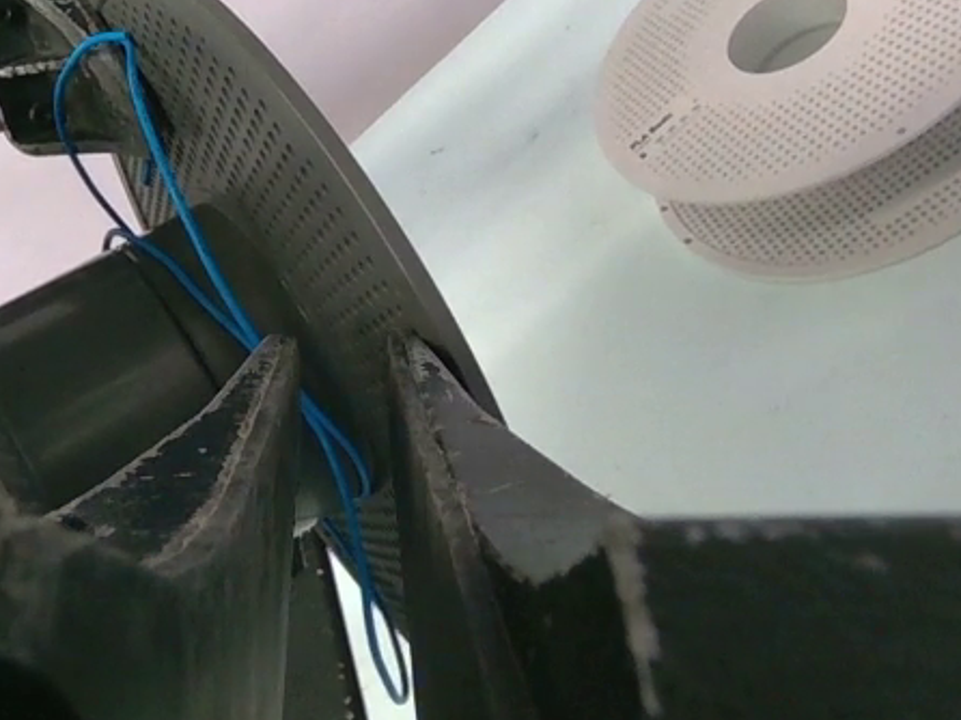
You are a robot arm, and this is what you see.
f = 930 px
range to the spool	38.6cm
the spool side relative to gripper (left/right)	right
